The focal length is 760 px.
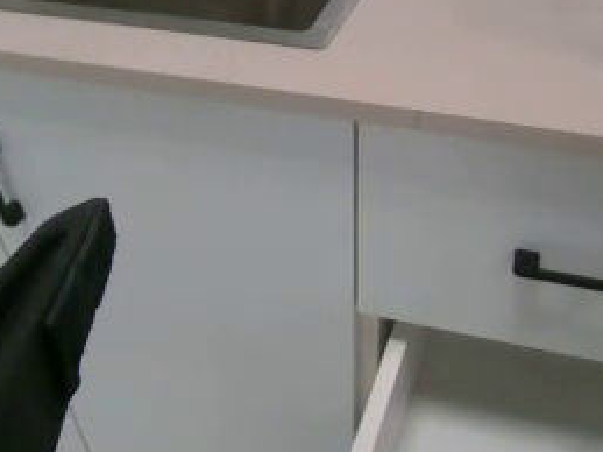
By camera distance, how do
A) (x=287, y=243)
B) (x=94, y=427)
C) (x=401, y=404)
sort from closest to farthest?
(x=287, y=243)
(x=401, y=404)
(x=94, y=427)

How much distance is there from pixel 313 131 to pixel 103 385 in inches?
18.85

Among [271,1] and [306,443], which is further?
[271,1]

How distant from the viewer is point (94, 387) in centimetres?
92.5

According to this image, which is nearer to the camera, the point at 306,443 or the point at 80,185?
the point at 80,185

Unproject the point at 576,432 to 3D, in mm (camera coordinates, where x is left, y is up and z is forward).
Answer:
(-293, -221, 787)

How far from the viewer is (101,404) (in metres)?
0.941

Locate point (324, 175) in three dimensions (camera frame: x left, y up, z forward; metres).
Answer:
(-0.020, 0.038, 0.619)

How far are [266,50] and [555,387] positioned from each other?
0.492 meters

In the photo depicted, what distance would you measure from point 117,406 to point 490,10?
61.7 cm

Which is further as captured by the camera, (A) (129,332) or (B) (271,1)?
(B) (271,1)

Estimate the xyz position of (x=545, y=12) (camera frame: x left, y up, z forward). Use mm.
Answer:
(-211, 182, 658)

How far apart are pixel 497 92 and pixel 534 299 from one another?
0.182 metres

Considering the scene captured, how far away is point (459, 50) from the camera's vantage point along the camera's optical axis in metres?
0.607

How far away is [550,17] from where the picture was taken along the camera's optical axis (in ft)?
2.132

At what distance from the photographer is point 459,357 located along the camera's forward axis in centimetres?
85.9

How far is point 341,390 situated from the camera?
2.553ft

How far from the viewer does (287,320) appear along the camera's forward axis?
74.0cm

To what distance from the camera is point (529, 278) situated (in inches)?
23.27

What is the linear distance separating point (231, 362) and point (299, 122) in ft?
1.039

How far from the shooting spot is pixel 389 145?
0.579m

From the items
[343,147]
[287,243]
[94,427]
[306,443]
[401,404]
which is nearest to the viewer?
[343,147]

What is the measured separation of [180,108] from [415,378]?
0.394 meters
